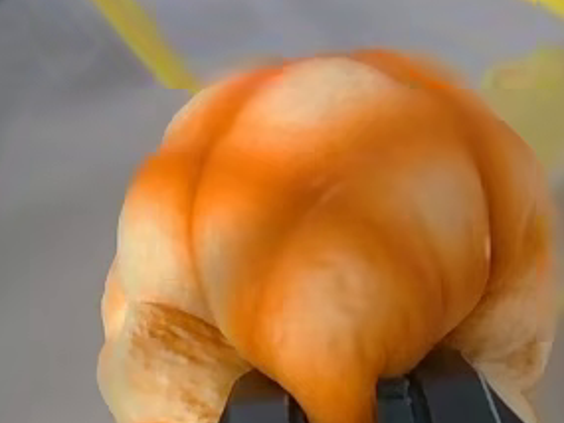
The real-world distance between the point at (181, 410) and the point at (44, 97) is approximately 8 inches.
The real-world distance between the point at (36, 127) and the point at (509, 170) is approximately 8 inches.
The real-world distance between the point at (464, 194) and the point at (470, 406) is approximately 1 inch.
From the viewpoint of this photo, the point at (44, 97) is 11 inches away.
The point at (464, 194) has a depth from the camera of 3 inches.
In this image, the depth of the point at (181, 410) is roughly 3 inches.
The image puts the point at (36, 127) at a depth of 11 inches.
